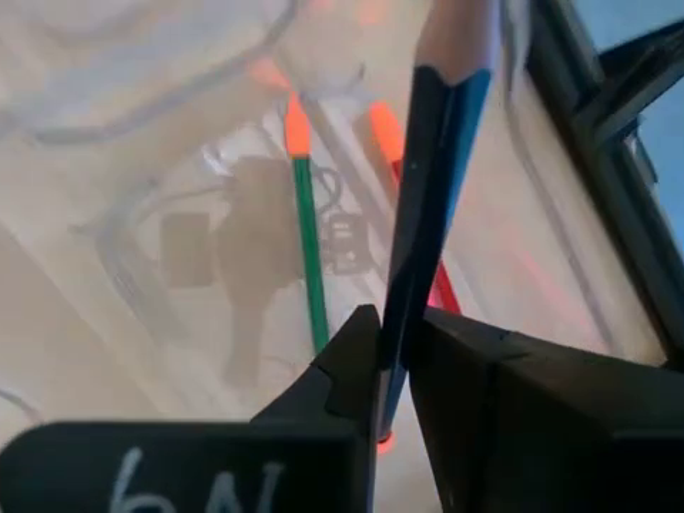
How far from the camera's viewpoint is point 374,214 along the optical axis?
0.766 feet

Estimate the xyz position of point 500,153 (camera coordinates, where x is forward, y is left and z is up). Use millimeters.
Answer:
(245, -85, 55)

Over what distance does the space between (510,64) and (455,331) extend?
8.25 inches

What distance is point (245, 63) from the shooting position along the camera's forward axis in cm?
21.3

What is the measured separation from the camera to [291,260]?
228mm

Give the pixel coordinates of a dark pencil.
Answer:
[432, 143]

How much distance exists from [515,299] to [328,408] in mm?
219

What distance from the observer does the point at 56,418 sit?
214mm

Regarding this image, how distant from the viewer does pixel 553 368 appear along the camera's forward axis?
0.057 metres

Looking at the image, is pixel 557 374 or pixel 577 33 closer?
pixel 557 374

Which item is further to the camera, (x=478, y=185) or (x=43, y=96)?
(x=478, y=185)

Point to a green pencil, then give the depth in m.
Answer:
(308, 242), 0.229 m

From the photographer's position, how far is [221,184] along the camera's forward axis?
8.54 inches

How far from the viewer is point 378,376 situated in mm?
77

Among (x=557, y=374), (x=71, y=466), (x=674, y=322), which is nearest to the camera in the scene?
(x=71, y=466)

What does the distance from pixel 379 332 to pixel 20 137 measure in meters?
0.192

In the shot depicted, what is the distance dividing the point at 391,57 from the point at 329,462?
22.5cm

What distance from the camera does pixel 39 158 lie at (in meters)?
0.199

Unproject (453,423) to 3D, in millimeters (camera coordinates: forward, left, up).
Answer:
(71, -17, -26)
